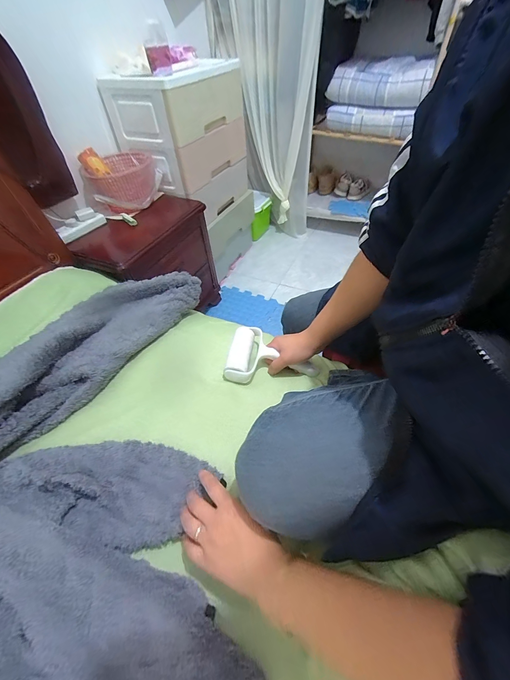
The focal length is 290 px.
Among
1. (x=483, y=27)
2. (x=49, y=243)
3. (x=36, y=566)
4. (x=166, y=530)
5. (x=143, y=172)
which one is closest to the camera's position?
(x=483, y=27)

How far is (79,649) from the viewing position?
26.6 centimetres

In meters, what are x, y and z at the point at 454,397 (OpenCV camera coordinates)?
(0.152, 0.044, 0.219)

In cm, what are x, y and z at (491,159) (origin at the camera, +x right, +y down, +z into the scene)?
(14.6, -11.2, 17.8)

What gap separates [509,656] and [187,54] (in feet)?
5.035

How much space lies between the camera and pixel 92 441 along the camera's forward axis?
461 mm

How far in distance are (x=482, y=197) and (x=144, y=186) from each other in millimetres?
1048

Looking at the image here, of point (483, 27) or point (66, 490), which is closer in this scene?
point (483, 27)

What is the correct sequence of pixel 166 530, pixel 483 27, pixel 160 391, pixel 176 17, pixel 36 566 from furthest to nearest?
pixel 176 17, pixel 160 391, pixel 166 530, pixel 36 566, pixel 483 27

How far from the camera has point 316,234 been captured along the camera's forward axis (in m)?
1.735

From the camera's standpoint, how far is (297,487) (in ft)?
0.938

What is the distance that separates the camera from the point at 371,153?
1.591 meters

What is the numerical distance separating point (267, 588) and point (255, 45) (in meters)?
1.722

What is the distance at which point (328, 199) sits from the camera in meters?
1.687

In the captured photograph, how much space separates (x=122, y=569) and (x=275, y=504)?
182 mm

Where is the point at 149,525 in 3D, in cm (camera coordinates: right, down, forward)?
(-13.7, 24.0, 37.4)

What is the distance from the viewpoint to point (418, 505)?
0.869 ft

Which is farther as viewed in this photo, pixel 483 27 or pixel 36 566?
pixel 36 566

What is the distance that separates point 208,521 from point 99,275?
2.334 feet

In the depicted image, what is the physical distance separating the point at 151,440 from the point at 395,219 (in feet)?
1.498

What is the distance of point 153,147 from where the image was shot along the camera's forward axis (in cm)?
97.6

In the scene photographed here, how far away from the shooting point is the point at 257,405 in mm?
509

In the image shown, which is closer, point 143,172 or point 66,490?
point 66,490
